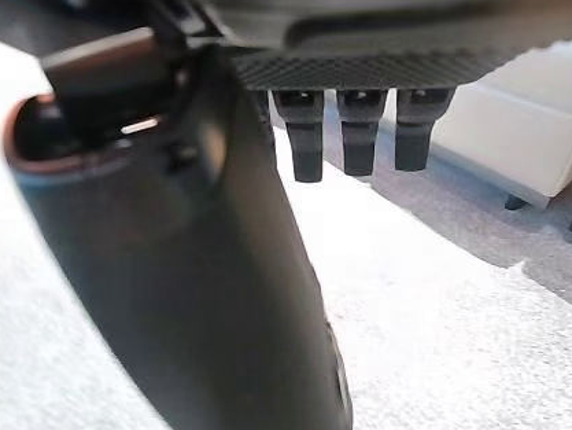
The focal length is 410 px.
[INFO] the point at [141, 345] distance from lens: 7 centimeters
[INFO] the point at [270, 285] distance from lens: 8 centimeters
[INFO] direct distance the point at [270, 285]–the point at [265, 429]: 4 centimeters
[INFO] the point at [414, 338] depth: 58 centimeters
